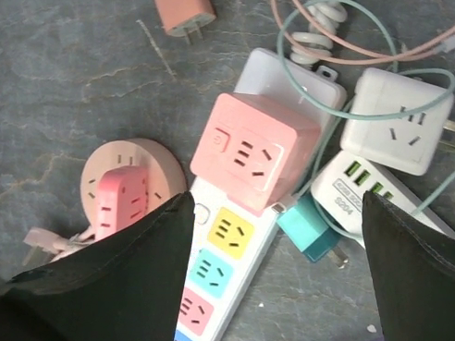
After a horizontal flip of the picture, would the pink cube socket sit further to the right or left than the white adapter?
right
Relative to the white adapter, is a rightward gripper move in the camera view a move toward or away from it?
toward
